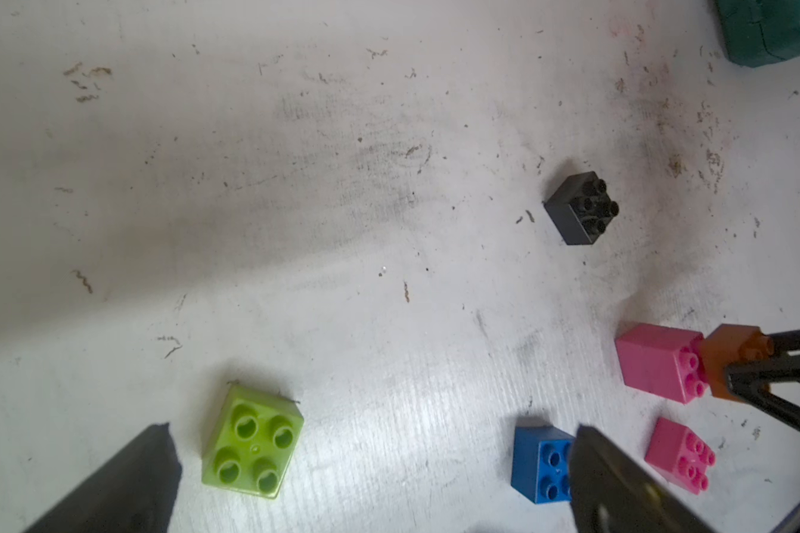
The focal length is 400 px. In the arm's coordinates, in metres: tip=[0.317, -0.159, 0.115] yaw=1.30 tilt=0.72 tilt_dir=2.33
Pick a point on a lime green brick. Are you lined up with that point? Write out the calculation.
Lime green brick: at (253, 440)
Spot straight below the gripper: (283, 363)
Error right in the picture ≈ -0.016 m
Error up in the picture ≈ -0.024 m
Picture right, in the arm's axes = (cos(yaw), sin(yaw)) = (cos(1.30), sin(1.30)) = (0.267, 0.964)
Picture up, in the arm's axes = (-sin(yaw), cos(yaw)) = (-0.964, 0.267)
Move = error right * picture right + error up * picture up = -0.016 * (0.267, 0.964) + (-0.024) * (-0.964, 0.267) = (0.019, -0.022) m
Goal = tip + move = (0.317, -0.159) + (0.019, -0.022) = (0.336, -0.181) m
Distance to move = sqrt(0.019^2 + (-0.022)^2) = 0.029 m
Lined up (within 0.02 m)? 0.029 >= 0.02, so no
